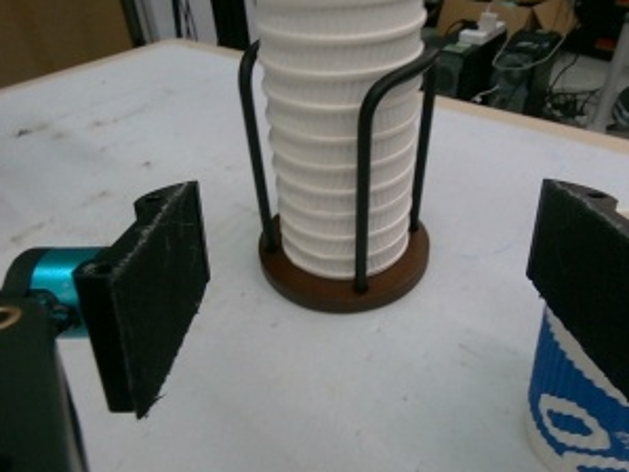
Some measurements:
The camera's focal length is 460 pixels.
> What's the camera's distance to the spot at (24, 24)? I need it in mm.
About 1646mm.
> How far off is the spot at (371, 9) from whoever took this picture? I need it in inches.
About 6.8in.
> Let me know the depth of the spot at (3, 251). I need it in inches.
About 12.4in.
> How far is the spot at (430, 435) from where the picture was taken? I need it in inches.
About 7.6in.
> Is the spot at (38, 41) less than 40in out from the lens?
No.
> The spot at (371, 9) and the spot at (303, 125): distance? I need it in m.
About 0.056m.
